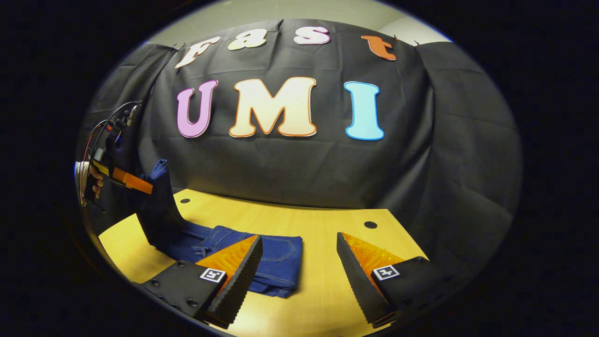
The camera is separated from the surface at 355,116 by 55 centimeters.
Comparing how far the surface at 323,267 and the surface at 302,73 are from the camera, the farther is the surface at 302,73.
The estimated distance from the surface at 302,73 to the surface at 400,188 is 78 centimeters.
